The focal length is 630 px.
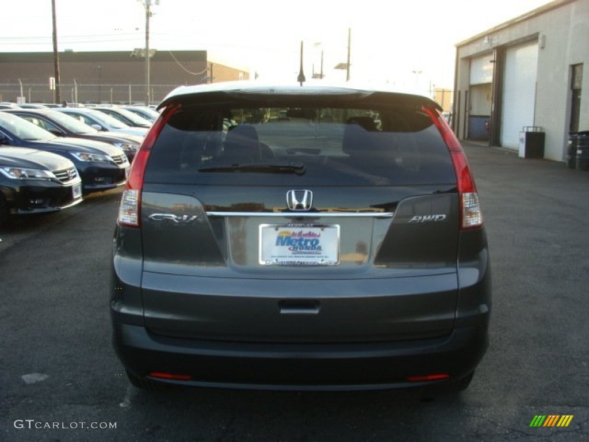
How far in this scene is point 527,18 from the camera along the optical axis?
23797 millimetres

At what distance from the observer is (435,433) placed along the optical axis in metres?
3.21

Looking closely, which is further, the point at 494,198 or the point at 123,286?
the point at 494,198

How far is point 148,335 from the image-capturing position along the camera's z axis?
2879 mm

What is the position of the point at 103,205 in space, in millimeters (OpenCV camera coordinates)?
(-3246, -269, 10789)

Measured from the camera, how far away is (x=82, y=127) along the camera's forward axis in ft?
44.5

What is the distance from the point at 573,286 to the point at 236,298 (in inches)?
166

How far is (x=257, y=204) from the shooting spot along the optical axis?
2.82 meters

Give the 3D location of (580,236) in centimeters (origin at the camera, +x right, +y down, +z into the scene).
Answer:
(372, 21, 825)

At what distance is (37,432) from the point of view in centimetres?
320

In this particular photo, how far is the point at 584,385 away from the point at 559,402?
1.08 ft

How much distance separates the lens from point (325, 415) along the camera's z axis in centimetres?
340

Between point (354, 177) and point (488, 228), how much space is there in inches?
250

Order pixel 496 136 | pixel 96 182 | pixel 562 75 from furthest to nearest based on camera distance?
pixel 496 136
pixel 562 75
pixel 96 182

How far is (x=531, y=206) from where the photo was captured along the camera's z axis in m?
11.0

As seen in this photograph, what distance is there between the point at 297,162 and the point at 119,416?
5.51 feet

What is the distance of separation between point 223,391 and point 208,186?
1396mm

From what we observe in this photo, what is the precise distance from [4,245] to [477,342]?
626 centimetres

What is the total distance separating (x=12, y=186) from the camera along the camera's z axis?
7957 mm

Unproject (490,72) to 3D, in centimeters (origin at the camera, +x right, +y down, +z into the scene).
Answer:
(929, -703, 2997)

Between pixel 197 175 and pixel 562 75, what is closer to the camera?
pixel 197 175

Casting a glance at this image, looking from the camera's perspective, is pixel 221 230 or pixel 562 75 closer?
pixel 221 230

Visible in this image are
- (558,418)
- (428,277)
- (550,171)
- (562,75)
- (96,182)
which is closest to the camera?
(428,277)
